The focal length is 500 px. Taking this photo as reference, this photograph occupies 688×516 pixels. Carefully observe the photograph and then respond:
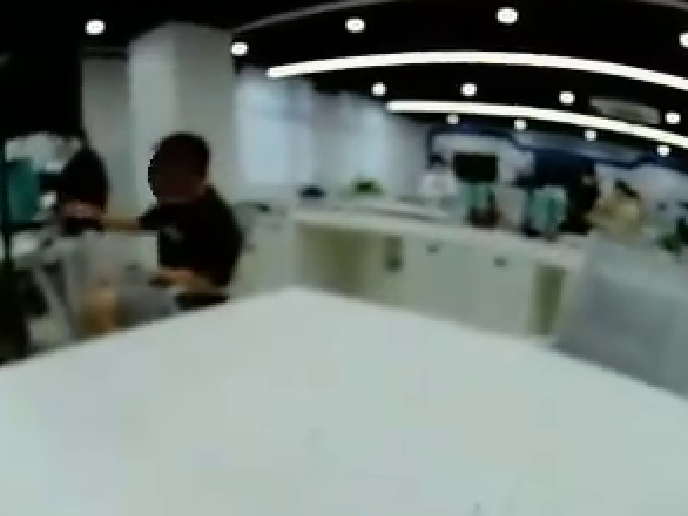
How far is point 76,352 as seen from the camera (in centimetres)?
71.4

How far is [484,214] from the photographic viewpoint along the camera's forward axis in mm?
4871

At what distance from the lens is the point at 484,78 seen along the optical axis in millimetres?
5218

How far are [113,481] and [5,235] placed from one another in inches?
61.02

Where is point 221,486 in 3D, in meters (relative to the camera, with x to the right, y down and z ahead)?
(-0.109, 0.212, 0.416)

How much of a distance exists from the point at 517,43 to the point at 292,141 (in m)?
2.567

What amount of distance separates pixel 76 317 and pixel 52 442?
1.883m

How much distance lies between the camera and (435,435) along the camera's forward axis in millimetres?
557

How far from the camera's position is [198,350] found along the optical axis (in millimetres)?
760

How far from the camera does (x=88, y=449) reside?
17.63 inches

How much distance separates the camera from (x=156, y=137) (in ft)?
11.871

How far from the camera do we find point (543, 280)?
2.486 meters

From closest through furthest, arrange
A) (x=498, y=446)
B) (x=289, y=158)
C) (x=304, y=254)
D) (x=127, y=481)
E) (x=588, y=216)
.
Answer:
(x=127, y=481), (x=498, y=446), (x=304, y=254), (x=588, y=216), (x=289, y=158)

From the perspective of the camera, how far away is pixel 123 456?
0.442 metres

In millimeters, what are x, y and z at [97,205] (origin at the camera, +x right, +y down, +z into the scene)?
(-1207, -312, 2294)

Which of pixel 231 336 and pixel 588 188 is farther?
pixel 588 188

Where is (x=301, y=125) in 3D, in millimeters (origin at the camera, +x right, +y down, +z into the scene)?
(-389, -1449, 5313)

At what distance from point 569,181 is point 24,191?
15.152 feet

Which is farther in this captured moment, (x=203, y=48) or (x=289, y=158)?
(x=289, y=158)

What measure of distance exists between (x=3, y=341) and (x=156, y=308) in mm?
889

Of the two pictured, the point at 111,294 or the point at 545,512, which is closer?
the point at 545,512

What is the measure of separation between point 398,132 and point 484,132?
1.135 metres

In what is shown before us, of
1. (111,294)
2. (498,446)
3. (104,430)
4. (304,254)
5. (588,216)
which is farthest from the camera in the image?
(588,216)
